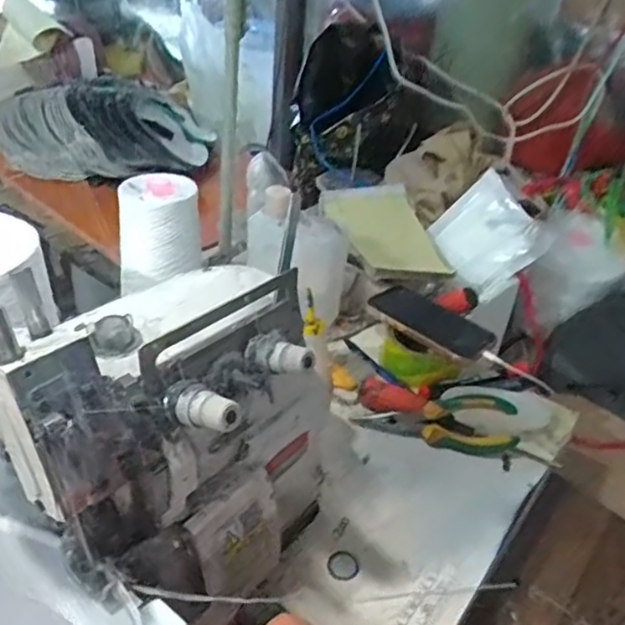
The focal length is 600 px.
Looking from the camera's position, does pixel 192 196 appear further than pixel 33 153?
No

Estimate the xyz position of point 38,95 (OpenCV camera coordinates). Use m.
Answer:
(-0.554, -0.439, 1.217)

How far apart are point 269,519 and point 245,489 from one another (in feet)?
0.12

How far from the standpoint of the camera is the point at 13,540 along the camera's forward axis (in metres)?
0.35

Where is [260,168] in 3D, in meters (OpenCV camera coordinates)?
(-0.067, -0.188, 0.786)

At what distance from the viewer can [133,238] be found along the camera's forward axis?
0.65 meters

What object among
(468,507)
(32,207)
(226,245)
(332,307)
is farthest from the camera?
(32,207)

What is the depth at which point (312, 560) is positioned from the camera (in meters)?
0.48

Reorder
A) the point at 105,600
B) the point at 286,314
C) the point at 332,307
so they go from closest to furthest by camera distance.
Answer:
the point at 105,600 < the point at 286,314 < the point at 332,307

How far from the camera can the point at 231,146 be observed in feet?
4.88

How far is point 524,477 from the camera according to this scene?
57.7 centimetres

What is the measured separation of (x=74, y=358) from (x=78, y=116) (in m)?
1.03

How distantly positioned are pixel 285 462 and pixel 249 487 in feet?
0.19

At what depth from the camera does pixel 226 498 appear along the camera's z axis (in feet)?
1.29

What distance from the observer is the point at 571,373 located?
2.760 feet

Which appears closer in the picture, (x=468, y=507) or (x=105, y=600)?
(x=105, y=600)

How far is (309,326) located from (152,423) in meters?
0.31

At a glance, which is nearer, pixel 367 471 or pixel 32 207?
pixel 367 471

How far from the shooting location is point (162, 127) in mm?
1213

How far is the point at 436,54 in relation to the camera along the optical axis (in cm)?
105.5

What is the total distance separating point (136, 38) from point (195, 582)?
1.72m

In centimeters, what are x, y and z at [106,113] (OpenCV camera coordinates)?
(-40.7, -39.4, 118.9)

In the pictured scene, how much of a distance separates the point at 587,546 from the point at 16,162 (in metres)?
1.23
